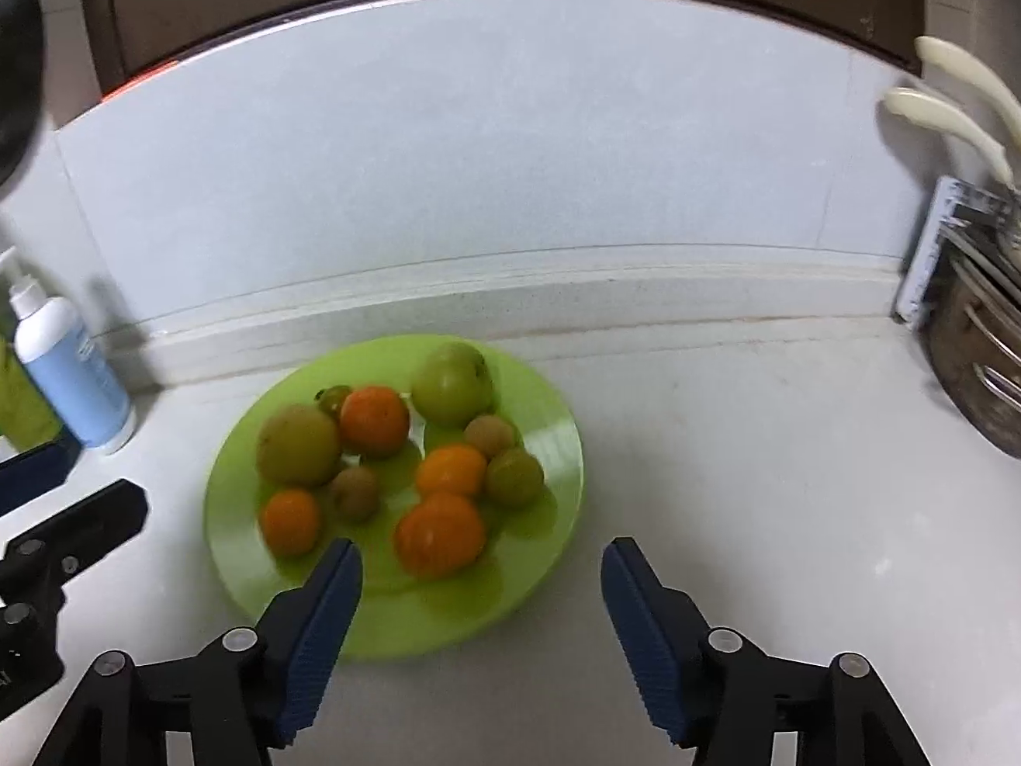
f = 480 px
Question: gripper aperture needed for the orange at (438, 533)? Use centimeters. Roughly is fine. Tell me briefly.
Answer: Side to side, the width of the orange at (438, 533) is about 4 cm.

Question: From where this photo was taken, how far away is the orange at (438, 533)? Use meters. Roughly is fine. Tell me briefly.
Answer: The orange at (438, 533) is at a depth of 0.20 m.

